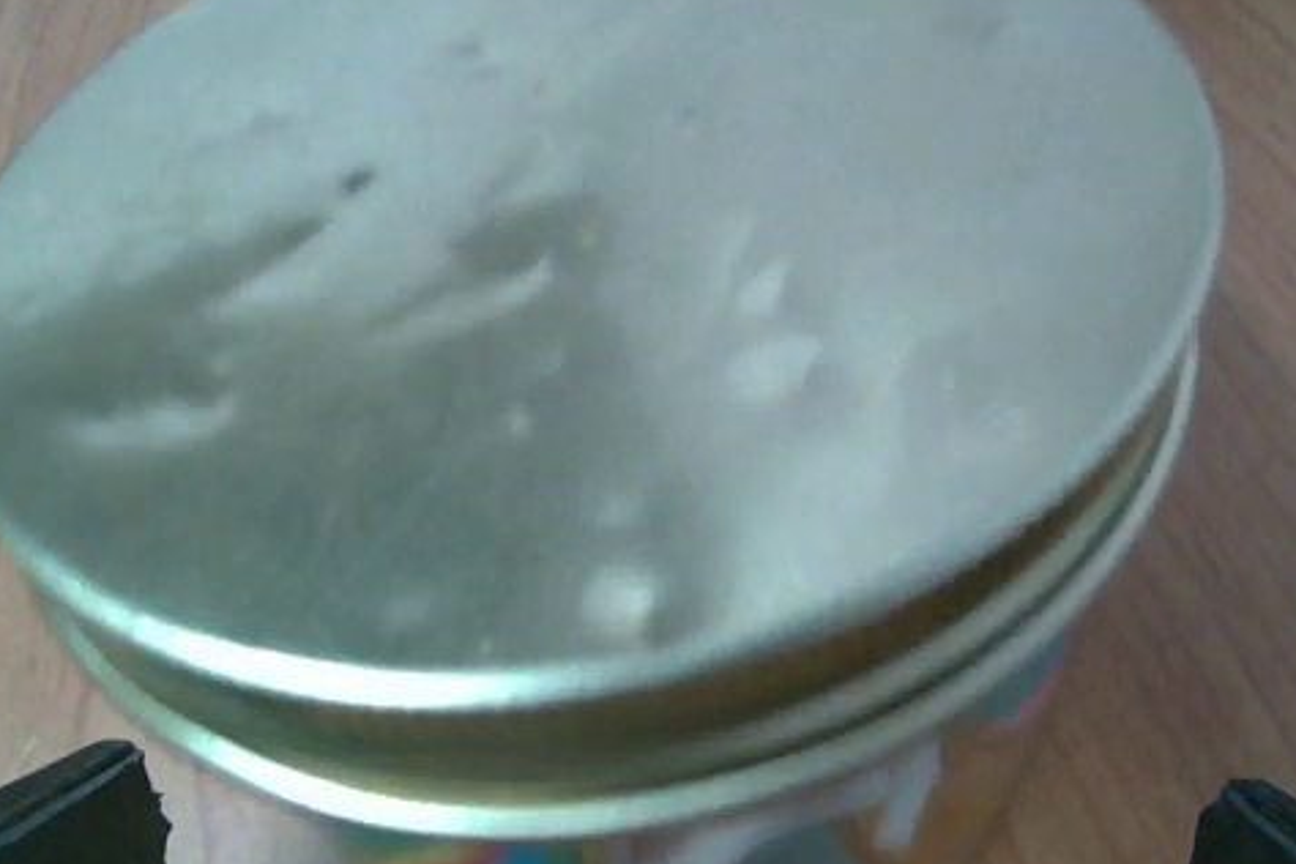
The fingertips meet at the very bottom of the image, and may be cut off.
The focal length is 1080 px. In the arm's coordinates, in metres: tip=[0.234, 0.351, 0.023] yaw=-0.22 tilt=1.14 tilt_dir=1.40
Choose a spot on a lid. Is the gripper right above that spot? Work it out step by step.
Lid: at (600, 272)
Spot straight below the gripper: (683, 828)
Error right in the image ≈ 0.001 m
Error up in the image ≈ 0.013 m
Image right, in the arm's axes = (cos(yaw), sin(yaw)) = (cos(-0.22), sin(-0.22)) = (0.976, -0.218)
Image up, in the arm's axes = (-sin(yaw), cos(yaw)) = (0.218, 0.976)
Move = error right × image right + error up × image up = 0.001 × (0.976, -0.218) + 0.013 × (0.218, 0.976) = (0.004, 0.012) m
Goal = tip + move = (0.234, 0.351) + (0.004, 0.012) = (0.238, 0.363) m
Distance to move = √(0.004² + 0.012²) = 0.013 m
Lined up (within 0.02 m)? 0.013 < 0.02, so yes
